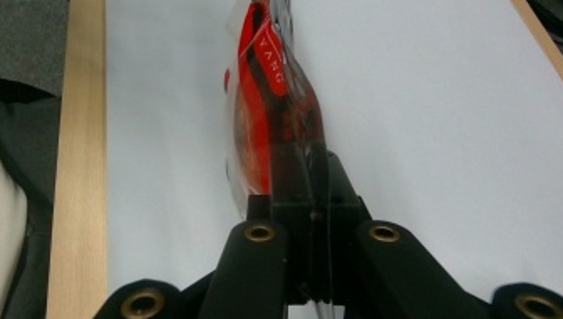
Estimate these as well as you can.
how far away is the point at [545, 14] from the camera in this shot 55.8 inches
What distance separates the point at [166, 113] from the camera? 13.8 inches
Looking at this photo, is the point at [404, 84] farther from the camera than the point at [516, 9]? nope
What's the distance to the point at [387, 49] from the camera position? 16.6 inches
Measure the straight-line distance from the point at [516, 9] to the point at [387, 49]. 8.0 inches
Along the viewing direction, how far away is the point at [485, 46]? 17.4 inches
